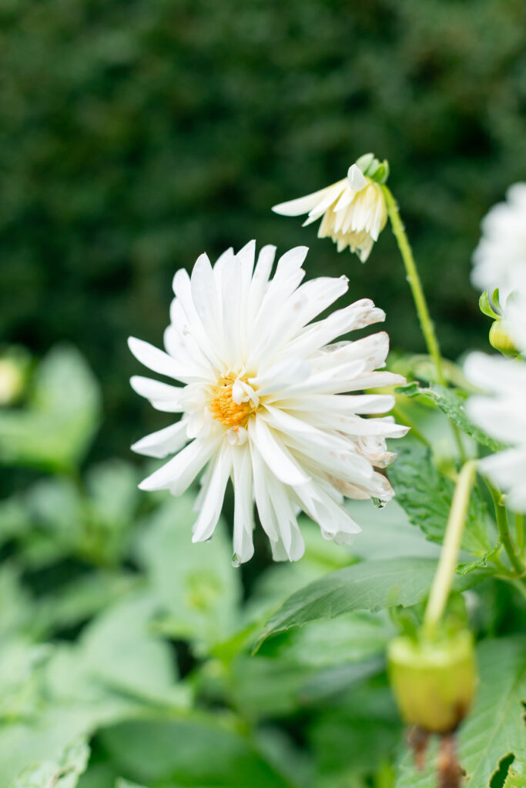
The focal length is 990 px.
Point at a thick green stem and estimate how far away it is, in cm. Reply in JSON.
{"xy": [415, 282], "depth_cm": 36.3}
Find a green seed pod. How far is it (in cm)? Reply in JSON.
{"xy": [433, 680], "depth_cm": 25.0}
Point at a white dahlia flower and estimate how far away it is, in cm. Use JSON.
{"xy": [269, 399], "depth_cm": 32.6}
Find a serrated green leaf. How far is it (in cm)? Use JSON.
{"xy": [356, 591], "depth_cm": 33.6}
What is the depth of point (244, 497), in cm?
32.2
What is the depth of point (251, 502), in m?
0.33
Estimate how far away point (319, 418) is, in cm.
31.7
